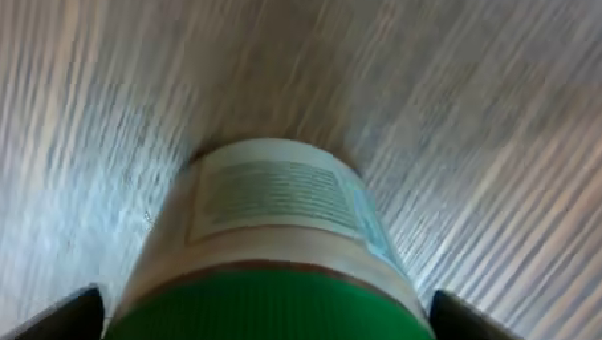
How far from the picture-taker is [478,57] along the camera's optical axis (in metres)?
0.121

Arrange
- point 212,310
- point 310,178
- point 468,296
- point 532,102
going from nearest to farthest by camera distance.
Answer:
point 212,310, point 310,178, point 532,102, point 468,296

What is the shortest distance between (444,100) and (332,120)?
32mm

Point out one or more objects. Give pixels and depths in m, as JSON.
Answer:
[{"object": "green-capped bottle", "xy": [276, 219], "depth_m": 0.085}]

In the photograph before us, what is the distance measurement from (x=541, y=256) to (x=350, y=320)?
0.364 feet

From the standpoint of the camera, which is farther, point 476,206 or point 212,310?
point 476,206

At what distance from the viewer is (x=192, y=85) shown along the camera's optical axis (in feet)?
0.390

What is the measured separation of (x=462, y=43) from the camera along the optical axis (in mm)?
119

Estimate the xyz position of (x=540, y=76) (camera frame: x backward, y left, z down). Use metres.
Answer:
(-0.124, -0.066, -0.026)

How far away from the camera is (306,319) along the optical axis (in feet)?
0.212

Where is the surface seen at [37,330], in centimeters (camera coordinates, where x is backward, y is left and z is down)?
(-6.8, 4.3, 2.6)

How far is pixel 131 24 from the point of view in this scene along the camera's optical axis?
11.1 centimetres

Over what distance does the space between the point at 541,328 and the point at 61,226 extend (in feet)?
0.565

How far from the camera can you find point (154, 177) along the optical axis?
130 mm

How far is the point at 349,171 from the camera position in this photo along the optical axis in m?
0.129

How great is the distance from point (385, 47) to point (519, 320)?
0.112 metres

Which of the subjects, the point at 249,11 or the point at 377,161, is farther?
the point at 377,161

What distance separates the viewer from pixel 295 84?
0.121 m
